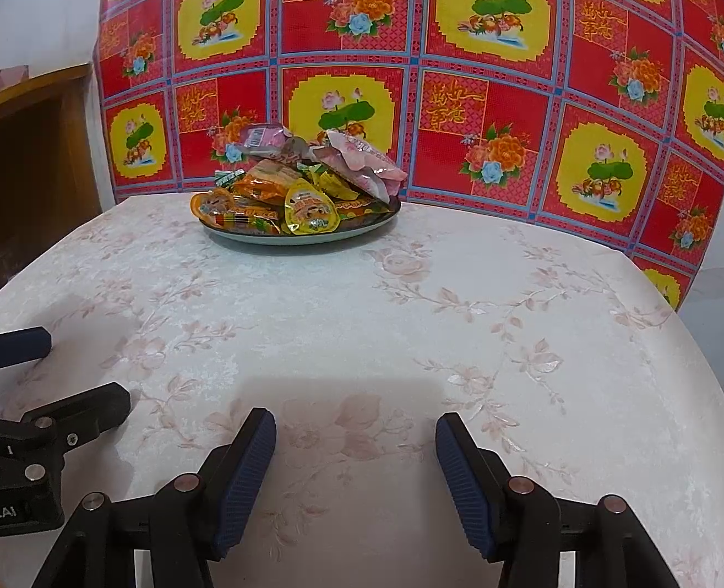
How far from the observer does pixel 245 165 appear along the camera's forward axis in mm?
371

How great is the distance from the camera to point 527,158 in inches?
11.99

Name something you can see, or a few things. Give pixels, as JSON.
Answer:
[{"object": "brown wooden shelf", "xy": [16, 143]}]

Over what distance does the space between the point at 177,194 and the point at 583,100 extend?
475mm

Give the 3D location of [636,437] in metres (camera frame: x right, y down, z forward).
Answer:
(0.134, 0.064, 0.112)

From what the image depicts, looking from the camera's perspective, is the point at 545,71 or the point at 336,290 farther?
the point at 545,71

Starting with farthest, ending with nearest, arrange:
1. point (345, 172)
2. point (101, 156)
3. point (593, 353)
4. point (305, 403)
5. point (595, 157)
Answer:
point (101, 156) > point (595, 157) > point (345, 172) > point (593, 353) > point (305, 403)

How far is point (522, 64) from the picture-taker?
9.83 inches

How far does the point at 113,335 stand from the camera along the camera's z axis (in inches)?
6.15

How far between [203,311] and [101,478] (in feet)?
0.36

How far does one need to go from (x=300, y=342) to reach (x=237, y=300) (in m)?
0.05

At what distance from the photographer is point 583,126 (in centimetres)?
26.6

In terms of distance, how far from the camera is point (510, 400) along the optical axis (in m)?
0.14

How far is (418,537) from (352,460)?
37 mm

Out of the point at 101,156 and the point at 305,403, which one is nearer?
the point at 305,403

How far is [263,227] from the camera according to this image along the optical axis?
23.4cm

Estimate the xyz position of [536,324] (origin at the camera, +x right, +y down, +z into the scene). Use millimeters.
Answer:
(104, 16, 182)

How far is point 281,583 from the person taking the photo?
71 mm
